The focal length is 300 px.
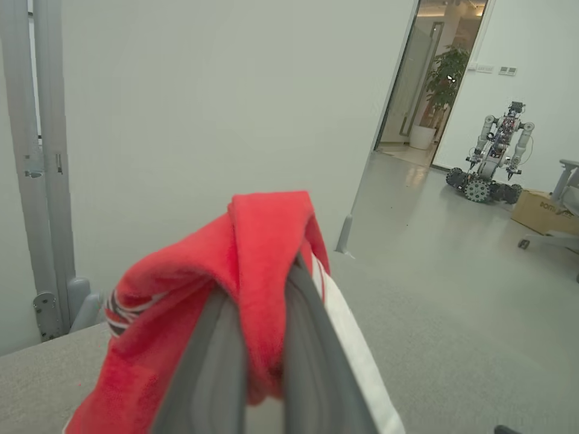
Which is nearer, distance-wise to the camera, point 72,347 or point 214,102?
point 72,347

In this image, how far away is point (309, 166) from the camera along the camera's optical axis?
888mm

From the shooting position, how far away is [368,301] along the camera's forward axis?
1.624 ft

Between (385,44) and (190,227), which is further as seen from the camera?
(385,44)

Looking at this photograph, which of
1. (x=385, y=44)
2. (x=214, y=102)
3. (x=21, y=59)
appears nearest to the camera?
(x=21, y=59)

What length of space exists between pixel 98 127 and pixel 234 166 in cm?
31.0

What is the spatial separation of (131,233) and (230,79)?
0.388 metres

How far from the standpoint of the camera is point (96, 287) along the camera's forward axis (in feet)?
1.944

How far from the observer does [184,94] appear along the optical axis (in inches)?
21.16

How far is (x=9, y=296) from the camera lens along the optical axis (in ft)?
1.534

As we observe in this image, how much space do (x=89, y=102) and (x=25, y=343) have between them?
0.498m

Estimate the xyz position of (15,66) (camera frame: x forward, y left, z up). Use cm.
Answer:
(34.5, 37.8, 21.0)

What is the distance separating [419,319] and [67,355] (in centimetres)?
48.4

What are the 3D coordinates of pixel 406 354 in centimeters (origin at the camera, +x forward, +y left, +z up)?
(40.7, -15.4, -18.1)

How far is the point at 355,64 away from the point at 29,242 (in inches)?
34.51

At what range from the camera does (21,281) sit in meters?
0.472

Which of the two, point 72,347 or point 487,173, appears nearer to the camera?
point 72,347

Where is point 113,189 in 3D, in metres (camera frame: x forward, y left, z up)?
(0.526, 0.338, 0.053)

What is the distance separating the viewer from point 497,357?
458mm

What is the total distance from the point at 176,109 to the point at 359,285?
0.473 m

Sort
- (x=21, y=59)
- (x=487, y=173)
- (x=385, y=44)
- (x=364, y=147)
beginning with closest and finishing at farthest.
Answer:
(x=21, y=59) < (x=385, y=44) < (x=364, y=147) < (x=487, y=173)

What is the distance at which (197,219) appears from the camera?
69.2 cm

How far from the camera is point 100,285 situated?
59.8cm
